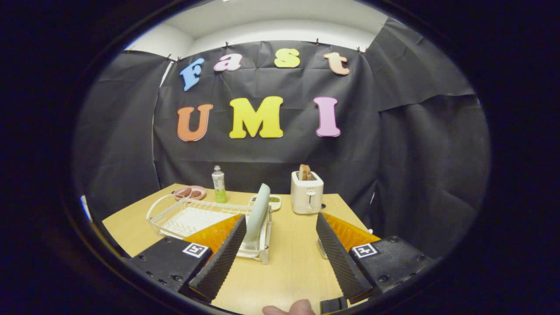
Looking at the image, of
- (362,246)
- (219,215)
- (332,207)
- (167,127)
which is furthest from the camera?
(167,127)

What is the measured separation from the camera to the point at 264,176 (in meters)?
0.913

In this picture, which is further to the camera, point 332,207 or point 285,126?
point 285,126

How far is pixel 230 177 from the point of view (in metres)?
0.903

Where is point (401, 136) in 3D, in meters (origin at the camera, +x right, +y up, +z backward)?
(0.721, 0.173, -0.625)

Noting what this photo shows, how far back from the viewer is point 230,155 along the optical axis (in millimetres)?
889

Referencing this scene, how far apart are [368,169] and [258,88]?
1030 millimetres

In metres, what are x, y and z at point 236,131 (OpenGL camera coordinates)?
(-0.314, 0.219, -0.877)

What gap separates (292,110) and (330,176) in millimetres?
569

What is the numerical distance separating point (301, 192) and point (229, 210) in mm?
331

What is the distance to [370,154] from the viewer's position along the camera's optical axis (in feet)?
2.913

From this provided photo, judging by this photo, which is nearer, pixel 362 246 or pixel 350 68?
pixel 362 246

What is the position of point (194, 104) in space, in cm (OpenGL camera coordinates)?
(-68.0, 48.8, -82.6)

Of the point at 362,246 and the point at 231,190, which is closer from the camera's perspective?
the point at 362,246

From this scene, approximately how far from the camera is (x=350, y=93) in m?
0.843

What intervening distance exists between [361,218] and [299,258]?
0.919 meters

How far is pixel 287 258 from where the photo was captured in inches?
12.21

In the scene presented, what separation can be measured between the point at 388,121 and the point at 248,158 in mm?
1015

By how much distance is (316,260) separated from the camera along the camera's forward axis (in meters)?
0.295

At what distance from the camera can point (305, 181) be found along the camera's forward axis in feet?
1.907

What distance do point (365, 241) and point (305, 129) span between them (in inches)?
34.22

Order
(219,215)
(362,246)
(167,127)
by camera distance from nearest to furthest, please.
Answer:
(362,246)
(219,215)
(167,127)

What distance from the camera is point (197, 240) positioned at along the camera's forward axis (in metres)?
0.073
